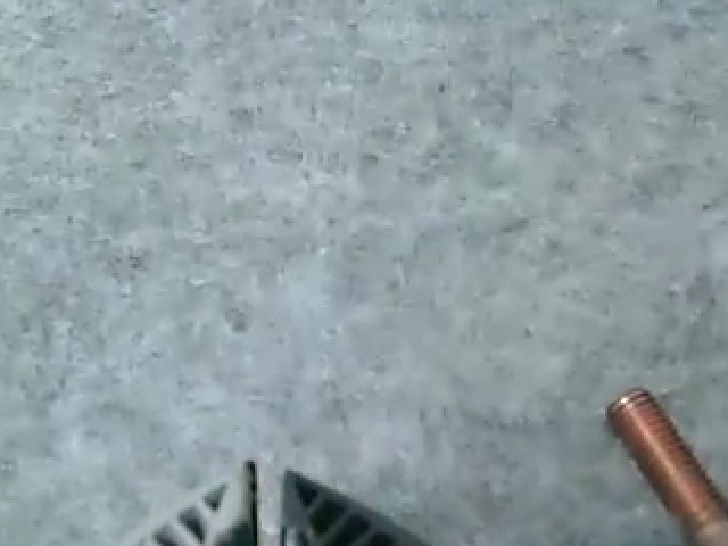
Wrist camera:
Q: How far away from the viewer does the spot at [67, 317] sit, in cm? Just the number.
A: 20.1
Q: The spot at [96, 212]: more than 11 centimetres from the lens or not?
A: Yes.
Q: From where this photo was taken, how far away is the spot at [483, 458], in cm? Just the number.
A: 19.3
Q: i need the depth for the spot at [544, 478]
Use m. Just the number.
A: 0.192
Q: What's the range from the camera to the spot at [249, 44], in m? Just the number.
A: 0.236
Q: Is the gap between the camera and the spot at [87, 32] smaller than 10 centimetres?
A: No.
